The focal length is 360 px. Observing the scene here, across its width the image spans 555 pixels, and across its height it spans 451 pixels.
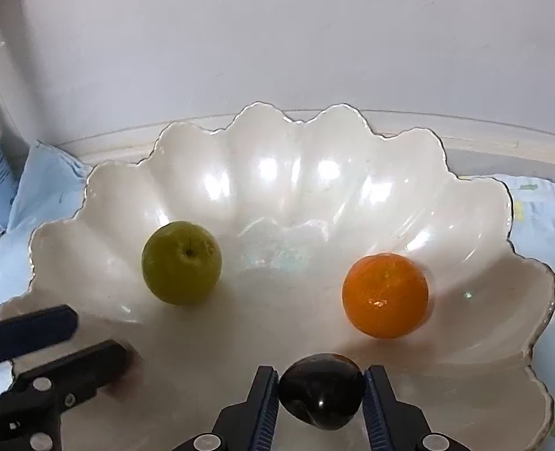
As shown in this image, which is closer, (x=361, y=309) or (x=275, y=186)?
(x=361, y=309)

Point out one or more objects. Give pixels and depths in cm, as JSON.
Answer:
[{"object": "dark plum", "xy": [321, 389], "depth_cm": 10.0}, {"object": "orange fruit", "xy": [385, 296], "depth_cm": 16.1}, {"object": "green fruit", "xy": [181, 262], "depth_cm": 18.6}]

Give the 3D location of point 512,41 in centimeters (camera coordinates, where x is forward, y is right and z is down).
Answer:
(18.4, 15.4, -13.7)

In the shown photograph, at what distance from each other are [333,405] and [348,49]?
222 millimetres

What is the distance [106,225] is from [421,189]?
20.8cm

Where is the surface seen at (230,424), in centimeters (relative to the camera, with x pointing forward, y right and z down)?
(8.3, -1.4, 5.2)

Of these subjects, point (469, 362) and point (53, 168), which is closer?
point (469, 362)

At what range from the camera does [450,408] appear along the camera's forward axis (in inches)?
4.75

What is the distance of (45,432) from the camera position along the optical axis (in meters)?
0.08

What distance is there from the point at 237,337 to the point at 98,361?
0.284ft

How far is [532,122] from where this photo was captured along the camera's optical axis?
221 mm

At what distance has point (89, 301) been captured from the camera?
0.670ft

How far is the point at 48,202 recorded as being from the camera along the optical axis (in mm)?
333

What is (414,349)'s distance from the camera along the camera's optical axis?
0.16 meters

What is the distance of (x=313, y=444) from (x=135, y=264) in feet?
0.54

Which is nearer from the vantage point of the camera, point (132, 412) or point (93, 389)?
point (93, 389)

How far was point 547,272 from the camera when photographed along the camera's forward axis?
0.387ft

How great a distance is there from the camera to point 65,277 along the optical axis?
19.9cm
